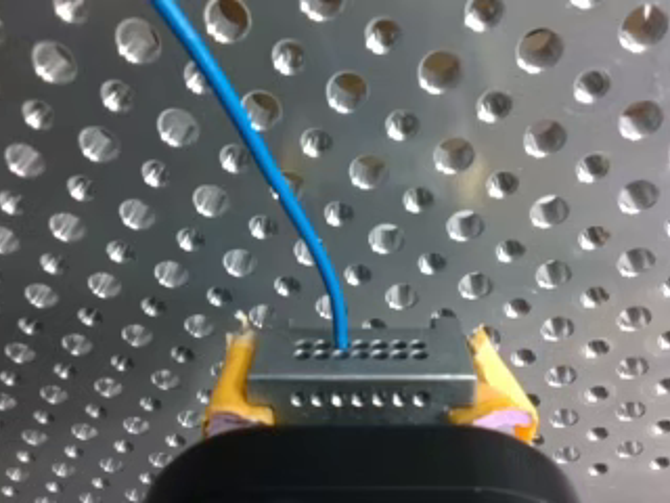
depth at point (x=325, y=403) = 11.4cm
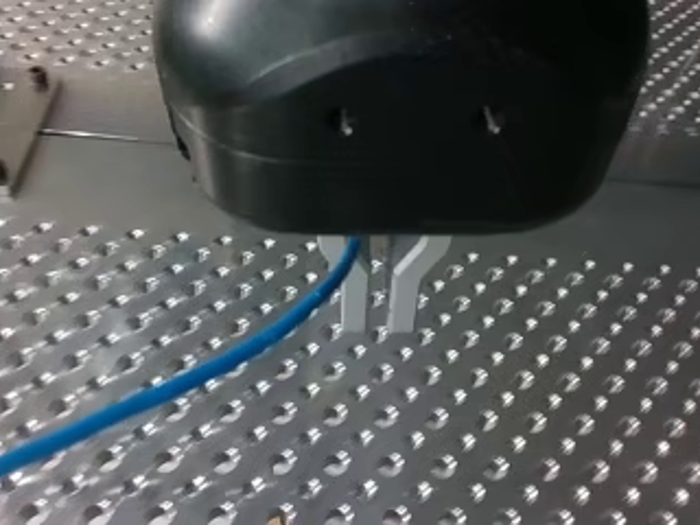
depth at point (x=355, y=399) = 26.0cm
